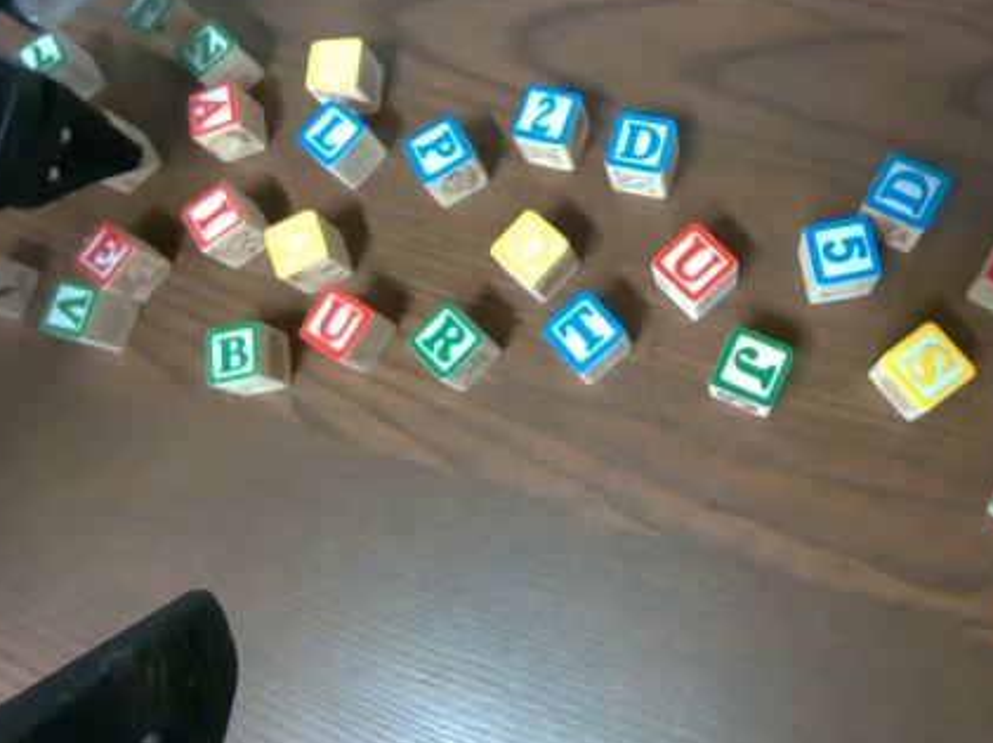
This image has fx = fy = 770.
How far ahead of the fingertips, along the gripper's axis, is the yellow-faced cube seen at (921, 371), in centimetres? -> Roughly 23 centimetres ahead of the tips.
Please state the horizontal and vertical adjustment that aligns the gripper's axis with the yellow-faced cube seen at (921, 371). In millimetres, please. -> The gripper should go 140 millimetres right and 74 millimetres down.
